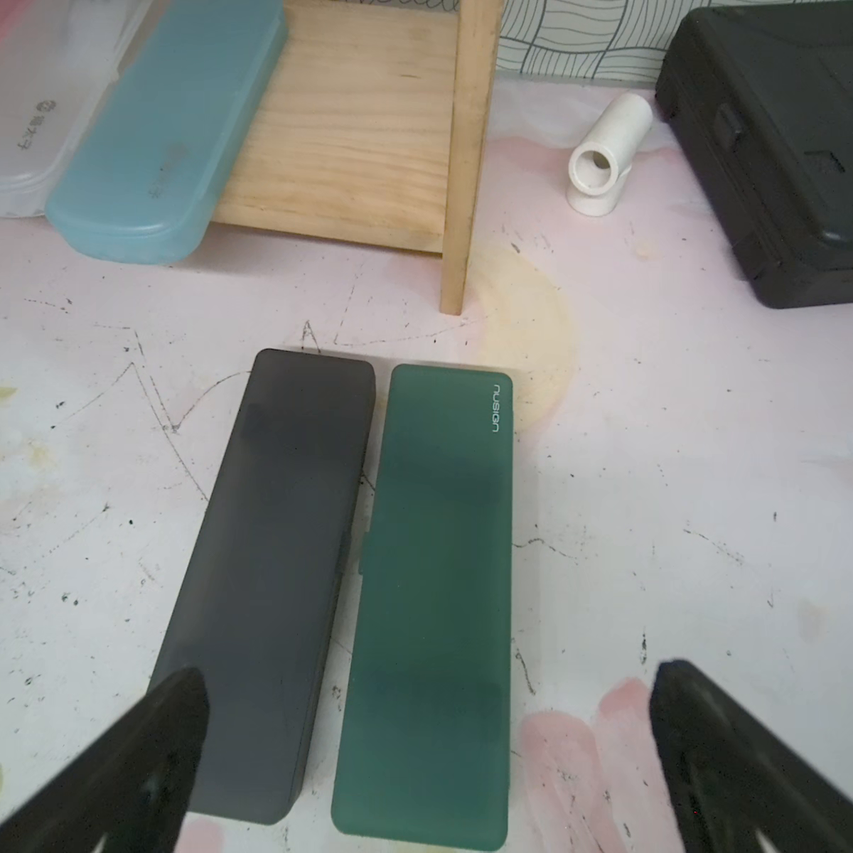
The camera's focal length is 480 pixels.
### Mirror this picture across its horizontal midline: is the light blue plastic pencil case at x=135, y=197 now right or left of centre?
left

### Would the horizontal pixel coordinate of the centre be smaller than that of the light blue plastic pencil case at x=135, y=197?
no

